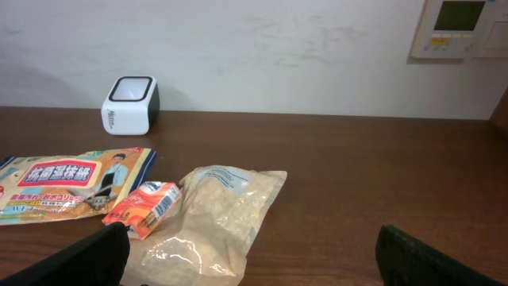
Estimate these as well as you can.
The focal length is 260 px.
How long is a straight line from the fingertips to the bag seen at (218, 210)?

22.1 cm.

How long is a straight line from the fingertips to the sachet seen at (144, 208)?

22.2 cm.

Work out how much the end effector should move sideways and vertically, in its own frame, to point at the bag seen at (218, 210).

Left: 4.1 cm and down: 13.1 cm.

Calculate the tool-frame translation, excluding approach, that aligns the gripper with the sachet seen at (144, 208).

Left: 11.8 cm and down: 11.1 cm.

